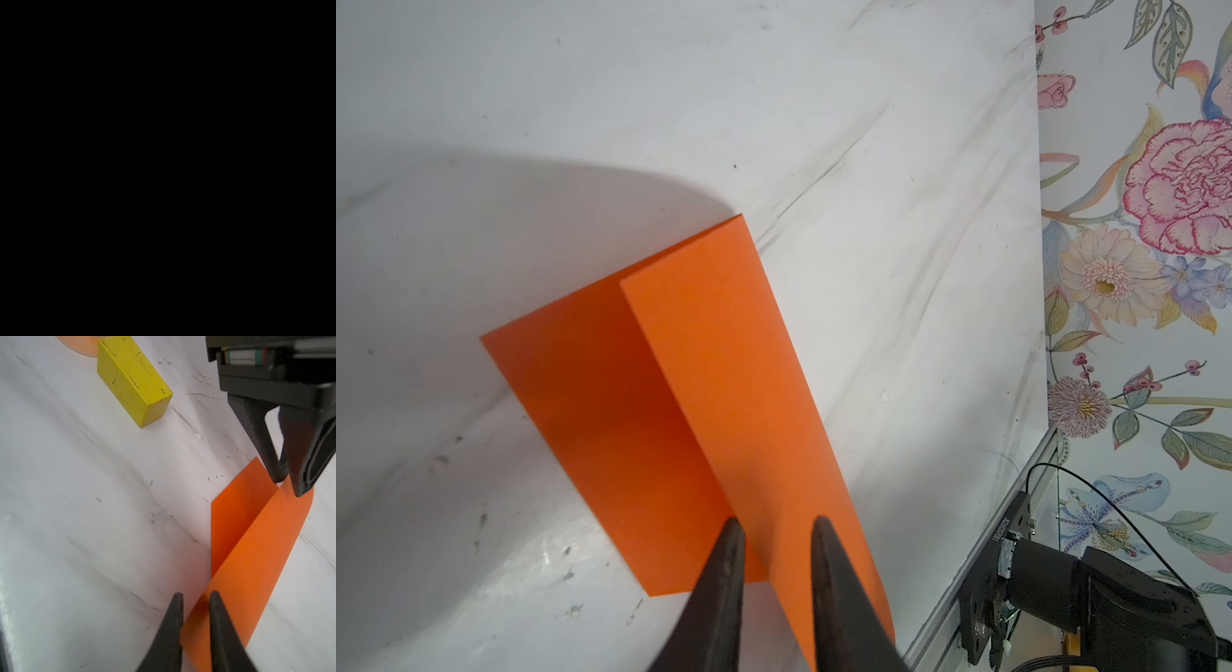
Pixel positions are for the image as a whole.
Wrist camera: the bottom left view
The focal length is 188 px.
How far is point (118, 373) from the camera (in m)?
0.146
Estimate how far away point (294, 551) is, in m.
0.221
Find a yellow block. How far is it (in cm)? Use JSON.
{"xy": [133, 379], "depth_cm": 14.6}
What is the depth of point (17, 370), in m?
0.136
